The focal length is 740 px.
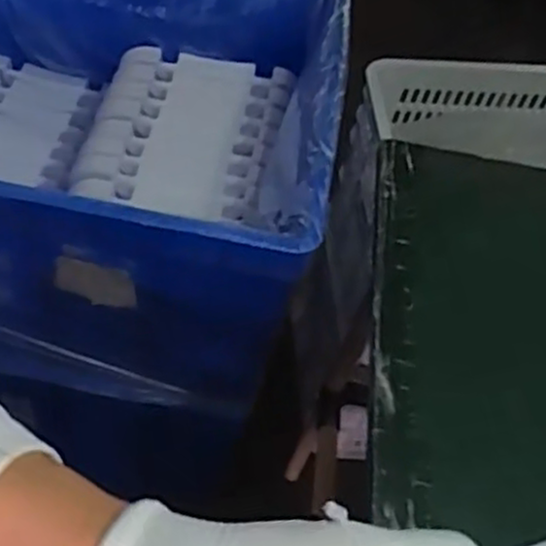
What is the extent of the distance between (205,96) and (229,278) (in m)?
0.392

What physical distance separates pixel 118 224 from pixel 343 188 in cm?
62.2

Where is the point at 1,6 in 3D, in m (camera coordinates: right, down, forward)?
(-0.435, -0.431, 1.119)

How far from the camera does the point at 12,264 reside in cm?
80.2

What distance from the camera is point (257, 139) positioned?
1.027 meters

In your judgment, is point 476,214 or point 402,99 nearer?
point 476,214

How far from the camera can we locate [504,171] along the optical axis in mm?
781

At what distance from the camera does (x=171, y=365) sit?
93.7 centimetres

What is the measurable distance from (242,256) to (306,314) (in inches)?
32.30

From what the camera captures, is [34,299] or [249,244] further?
[34,299]

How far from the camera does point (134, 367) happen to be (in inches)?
36.97

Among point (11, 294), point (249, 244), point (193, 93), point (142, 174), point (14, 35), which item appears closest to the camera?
point (249, 244)

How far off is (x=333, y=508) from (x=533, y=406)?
43.7 centimetres

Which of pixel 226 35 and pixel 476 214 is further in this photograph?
pixel 226 35

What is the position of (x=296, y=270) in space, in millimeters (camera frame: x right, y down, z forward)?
(20, -3, 735)

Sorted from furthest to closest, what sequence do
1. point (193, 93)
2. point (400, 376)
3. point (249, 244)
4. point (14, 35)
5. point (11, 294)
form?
1. point (14, 35)
2. point (193, 93)
3. point (11, 294)
4. point (249, 244)
5. point (400, 376)

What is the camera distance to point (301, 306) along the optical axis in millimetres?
1528

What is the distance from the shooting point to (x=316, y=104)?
0.851 metres

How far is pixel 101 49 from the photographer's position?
3.591 feet

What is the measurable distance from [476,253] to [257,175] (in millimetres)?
333

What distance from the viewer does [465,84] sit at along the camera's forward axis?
119.3cm

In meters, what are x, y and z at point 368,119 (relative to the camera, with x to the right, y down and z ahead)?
(0.147, -0.248, 1.213)

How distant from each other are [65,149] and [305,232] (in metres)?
0.554
